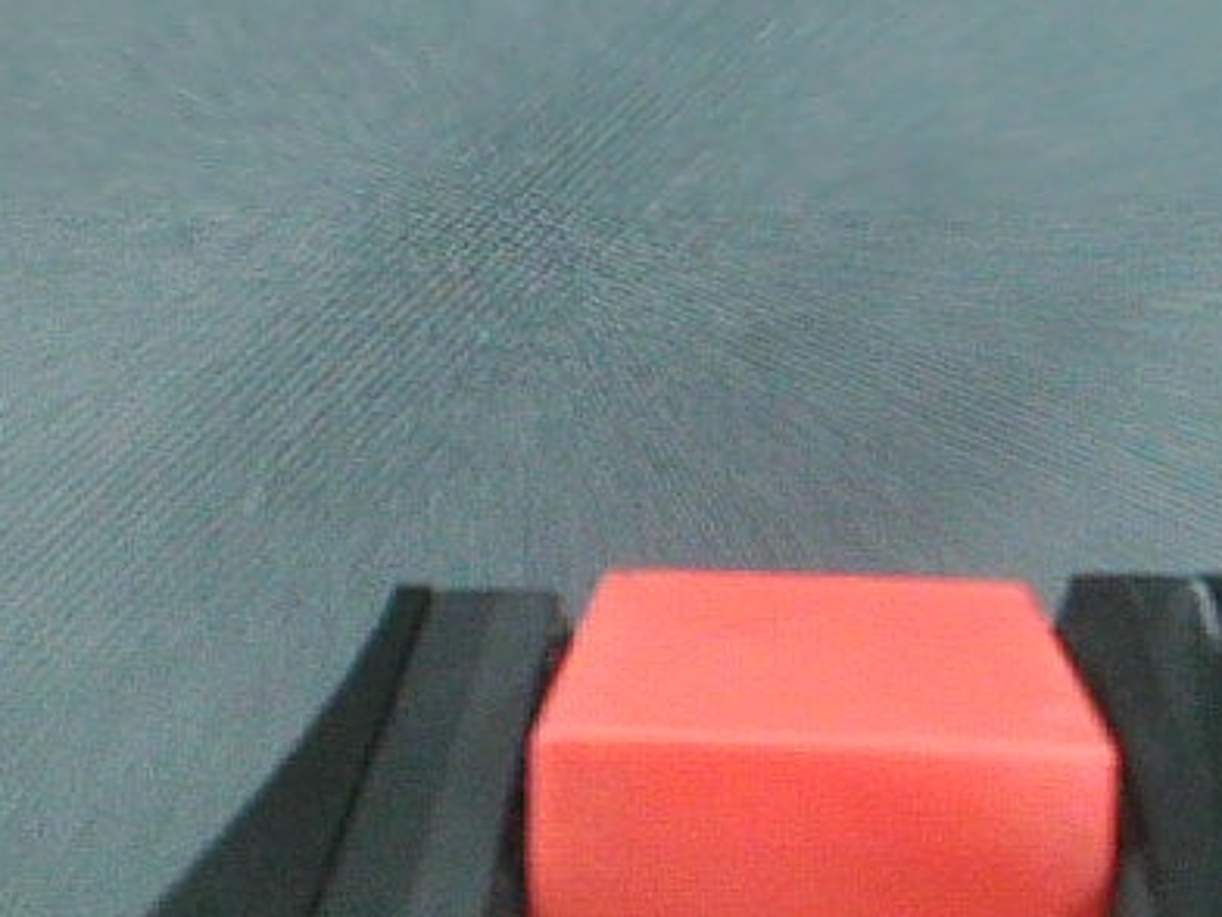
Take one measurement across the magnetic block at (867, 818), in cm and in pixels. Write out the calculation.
Physical span: about 3.4 cm
Edges: (528, 818), (1117, 818)
Span in pixels = 1117 - 528 = 589 px
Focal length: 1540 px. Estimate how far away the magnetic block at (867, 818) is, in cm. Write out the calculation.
Distance from the camera = focal length * physical span / span in pixels = 1540 * 3.4 / 589 = 8.9 cm
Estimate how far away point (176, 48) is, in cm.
25.9
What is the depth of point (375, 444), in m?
0.24
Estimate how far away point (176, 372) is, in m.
0.24
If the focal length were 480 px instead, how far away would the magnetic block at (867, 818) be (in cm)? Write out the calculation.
Distance from the camera = focal length * physical span / span in pixels = 480 * 3.4 / 589 = 2.8 cm
